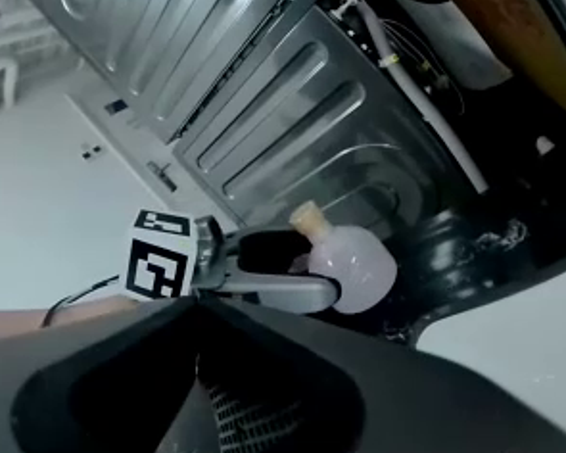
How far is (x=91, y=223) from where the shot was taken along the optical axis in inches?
67.67

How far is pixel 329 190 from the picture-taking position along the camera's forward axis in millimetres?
625

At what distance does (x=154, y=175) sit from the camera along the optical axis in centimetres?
220.4

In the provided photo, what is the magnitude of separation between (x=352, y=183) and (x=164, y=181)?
2018mm

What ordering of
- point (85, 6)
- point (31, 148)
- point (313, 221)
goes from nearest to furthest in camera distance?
point (313, 221) → point (85, 6) → point (31, 148)

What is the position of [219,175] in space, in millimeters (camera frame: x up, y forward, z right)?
(121, 687, -152)

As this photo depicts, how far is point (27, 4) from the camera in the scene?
3.131ft

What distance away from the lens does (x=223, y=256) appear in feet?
0.920

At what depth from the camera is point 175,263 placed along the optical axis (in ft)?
0.752

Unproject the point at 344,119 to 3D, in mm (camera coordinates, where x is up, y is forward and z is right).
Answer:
(188, 514, 118)

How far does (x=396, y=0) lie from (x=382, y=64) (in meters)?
0.892

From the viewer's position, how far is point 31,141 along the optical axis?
151.3 cm

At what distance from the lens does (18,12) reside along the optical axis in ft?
2.950

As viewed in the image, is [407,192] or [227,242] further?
[407,192]

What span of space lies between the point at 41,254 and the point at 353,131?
187.4 centimetres

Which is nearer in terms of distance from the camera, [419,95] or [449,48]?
[419,95]

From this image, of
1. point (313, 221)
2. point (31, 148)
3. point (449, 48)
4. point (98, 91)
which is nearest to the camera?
point (313, 221)

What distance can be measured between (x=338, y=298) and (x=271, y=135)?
410mm

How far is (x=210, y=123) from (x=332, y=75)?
287 mm

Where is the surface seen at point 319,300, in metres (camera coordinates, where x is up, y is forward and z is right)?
(-0.058, 0.241, 0.029)

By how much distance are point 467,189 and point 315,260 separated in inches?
16.80

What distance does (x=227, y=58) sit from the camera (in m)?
0.484
